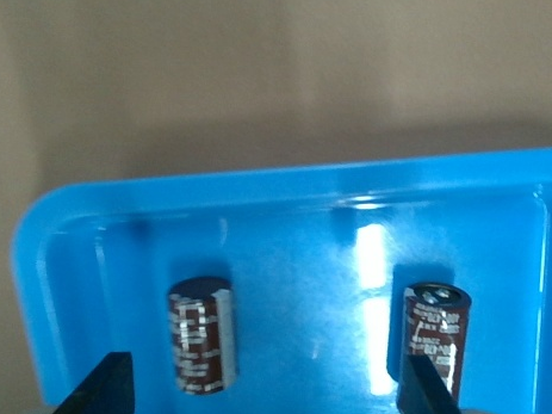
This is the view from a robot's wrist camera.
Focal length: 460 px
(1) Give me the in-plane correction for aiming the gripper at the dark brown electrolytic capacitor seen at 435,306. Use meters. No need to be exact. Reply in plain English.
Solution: Move 0.07 meters to the right and 0.01 meters up to align with the dark brown electrolytic capacitor seen at 435,306.
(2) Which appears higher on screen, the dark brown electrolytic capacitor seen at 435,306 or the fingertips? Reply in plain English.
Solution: The dark brown electrolytic capacitor seen at 435,306 is higher in the photo.
